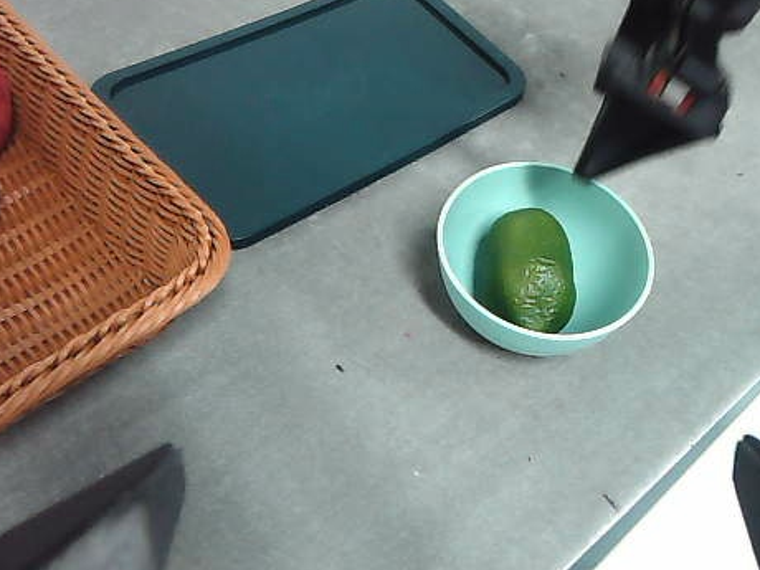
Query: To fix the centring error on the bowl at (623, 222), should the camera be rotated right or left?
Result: right
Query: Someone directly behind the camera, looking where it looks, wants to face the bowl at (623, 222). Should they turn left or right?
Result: right
